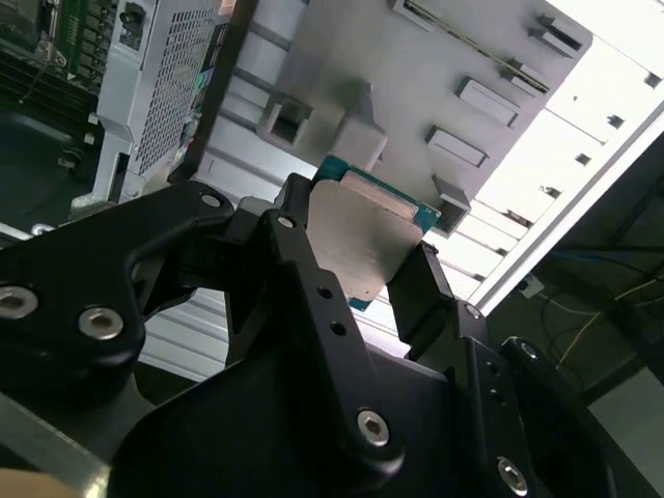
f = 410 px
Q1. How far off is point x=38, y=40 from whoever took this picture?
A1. 13.2 inches, roughly.

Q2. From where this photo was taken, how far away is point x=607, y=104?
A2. It's 14.2 inches away.

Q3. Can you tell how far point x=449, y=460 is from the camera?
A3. Somewhere near 2.8 inches.

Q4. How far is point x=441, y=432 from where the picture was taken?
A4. 3.0 inches.

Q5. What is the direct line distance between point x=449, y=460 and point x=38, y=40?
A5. The distance is about 16.7 inches.

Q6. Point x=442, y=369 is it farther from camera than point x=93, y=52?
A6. nope

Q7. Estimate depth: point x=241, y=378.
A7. The camera is 2.7 inches from point x=241, y=378.

